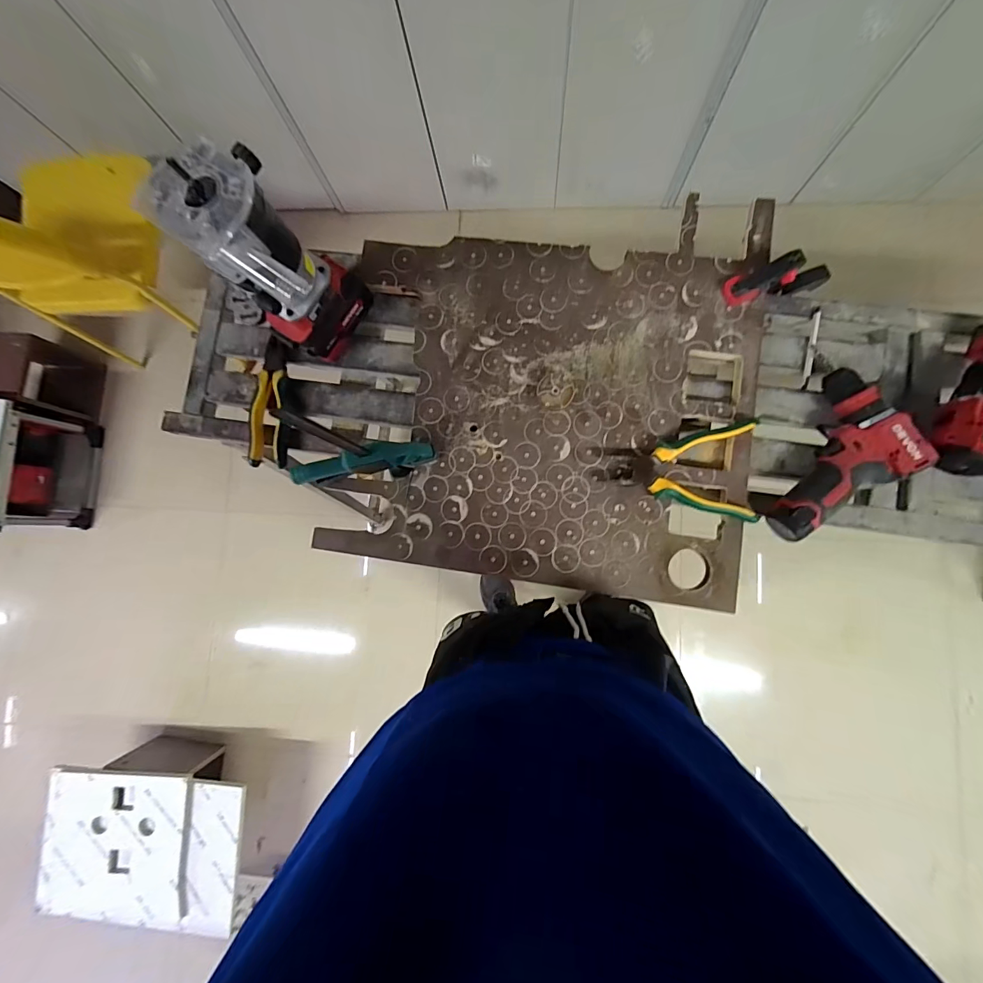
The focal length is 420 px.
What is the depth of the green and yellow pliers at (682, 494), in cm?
52.6
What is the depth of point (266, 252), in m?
0.44
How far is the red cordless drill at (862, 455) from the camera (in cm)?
51.4
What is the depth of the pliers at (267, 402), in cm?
59.1
